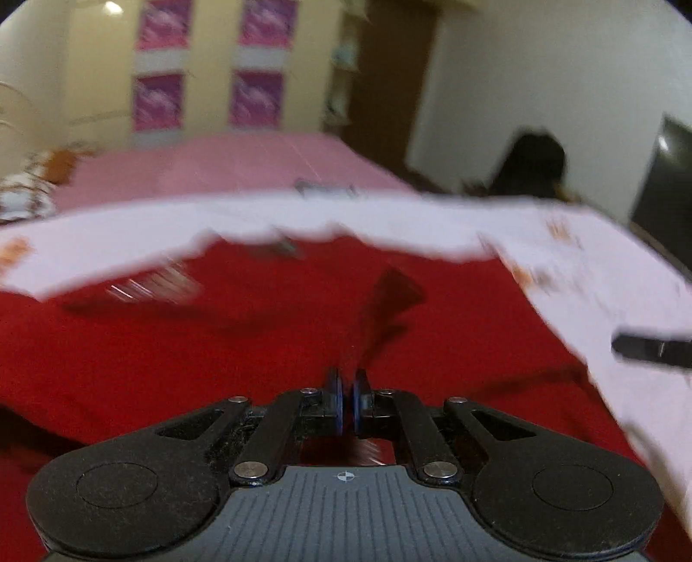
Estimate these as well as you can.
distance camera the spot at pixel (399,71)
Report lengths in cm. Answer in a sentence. The distance between the lens and the spot at pixel (399,71) is 259.7 cm.
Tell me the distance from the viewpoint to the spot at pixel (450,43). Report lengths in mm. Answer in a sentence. From the viewpoint of this photo, the spot at pixel (450,43) is 2338 mm away.
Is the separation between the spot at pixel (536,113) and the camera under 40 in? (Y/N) N.
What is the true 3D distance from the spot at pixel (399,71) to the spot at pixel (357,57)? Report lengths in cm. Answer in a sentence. Measured point to point, the spot at pixel (399,71) and the spot at pixel (357,57) are 49.1 cm apart.
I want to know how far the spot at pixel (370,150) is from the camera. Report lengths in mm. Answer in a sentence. The estimated depth of the spot at pixel (370,150) from the camera is 3101 mm.
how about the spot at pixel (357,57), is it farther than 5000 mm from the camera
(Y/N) N.
